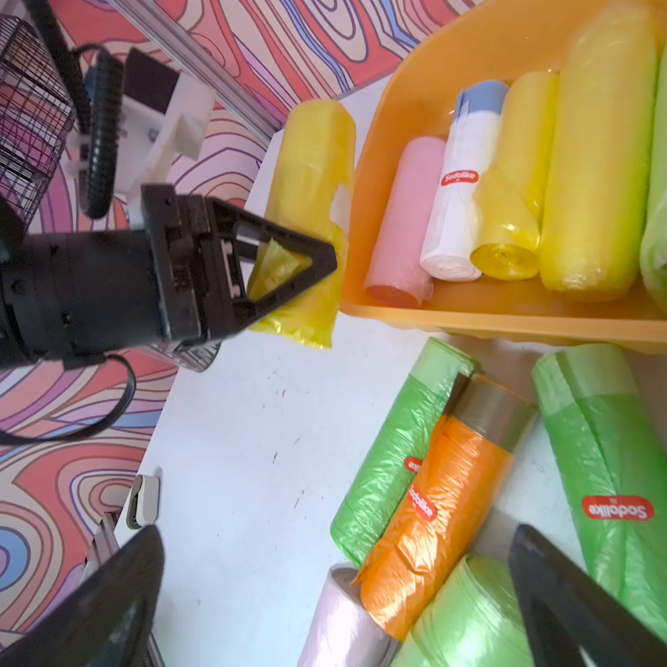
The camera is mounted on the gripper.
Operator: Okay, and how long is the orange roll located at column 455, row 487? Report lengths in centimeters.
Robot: 14.7
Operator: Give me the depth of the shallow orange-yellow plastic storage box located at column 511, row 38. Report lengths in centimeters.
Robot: 29.6
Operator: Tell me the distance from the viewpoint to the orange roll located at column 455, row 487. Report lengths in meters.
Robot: 0.215
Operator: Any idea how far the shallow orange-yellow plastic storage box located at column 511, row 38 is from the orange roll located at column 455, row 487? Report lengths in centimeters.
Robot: 32.1
